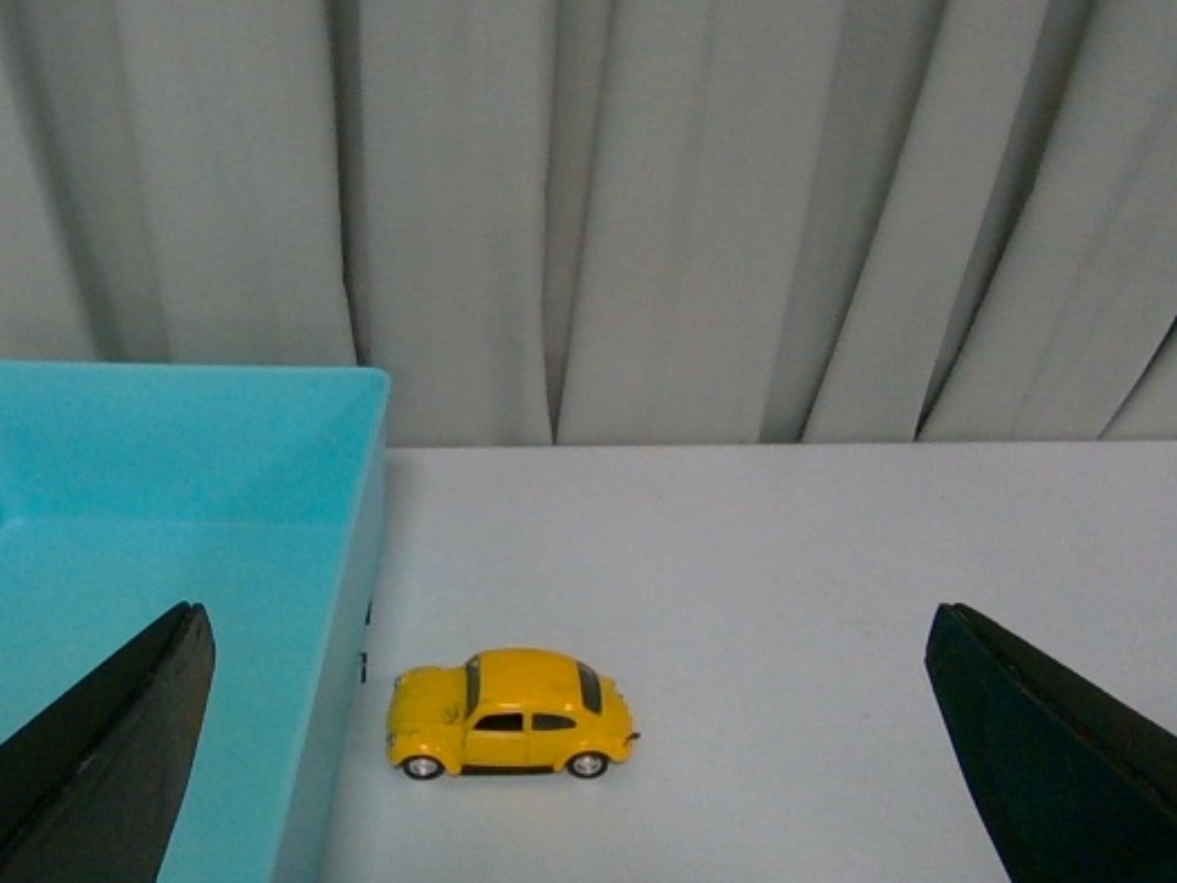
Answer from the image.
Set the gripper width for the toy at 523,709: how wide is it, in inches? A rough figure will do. 2
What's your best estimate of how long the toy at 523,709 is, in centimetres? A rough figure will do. 10
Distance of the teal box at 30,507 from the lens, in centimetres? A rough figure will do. 51
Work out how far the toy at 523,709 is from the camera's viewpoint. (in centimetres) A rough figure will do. 35
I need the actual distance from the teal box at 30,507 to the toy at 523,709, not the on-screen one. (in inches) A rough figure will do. 13
